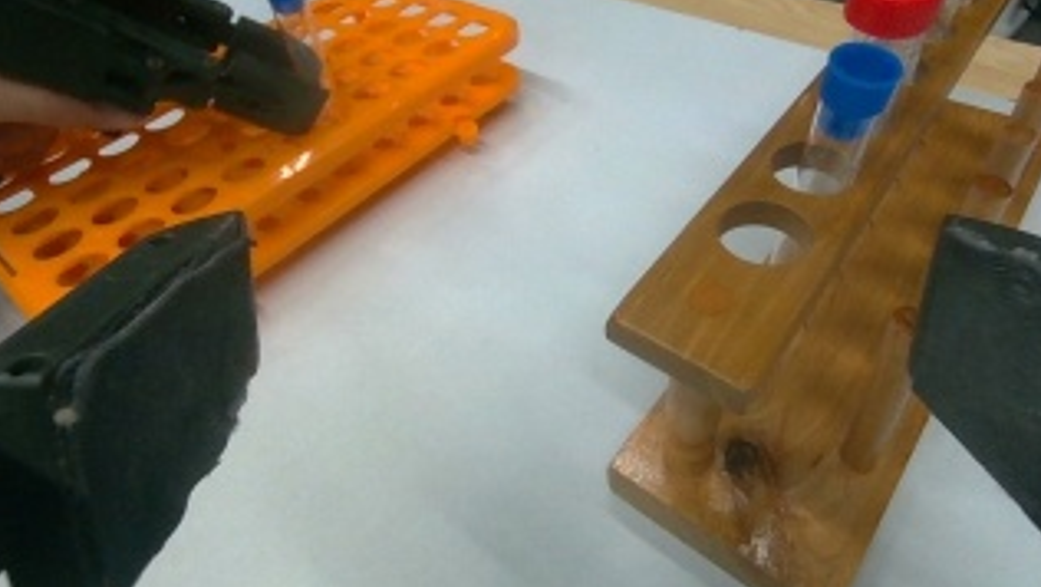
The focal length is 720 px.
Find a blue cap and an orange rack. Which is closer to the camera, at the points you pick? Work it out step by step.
Blue cap: pixel (861, 77), depth ≈ 16.2 cm
Orange rack: pixel (416, 44), depth ≈ 35.2 cm
Depths: 16.2 < 35.2
Closer: blue cap
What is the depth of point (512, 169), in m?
0.345
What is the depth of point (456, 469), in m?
0.231
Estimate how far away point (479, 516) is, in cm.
21.8
